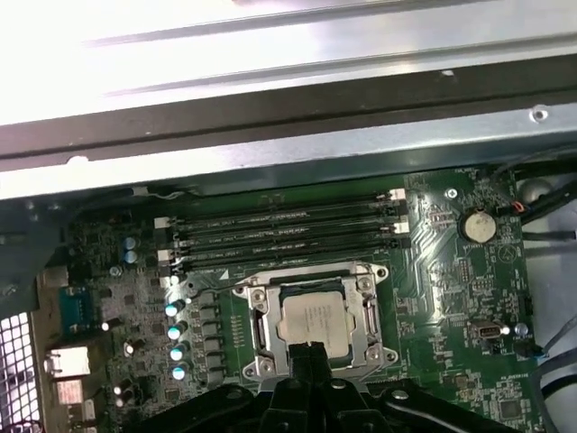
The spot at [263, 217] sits two hundred thirty-six millimetres from the camera.
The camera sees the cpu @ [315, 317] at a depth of two hundred twenty-eight millimetres.
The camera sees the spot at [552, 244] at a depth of two hundred forty-nine millimetres.
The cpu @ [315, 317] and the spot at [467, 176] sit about one hundred thirty-seven millimetres from each other.
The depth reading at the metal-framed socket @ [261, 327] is two hundred thirty-three millimetres.
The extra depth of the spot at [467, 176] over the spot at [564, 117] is one hundred forty-nine millimetres.
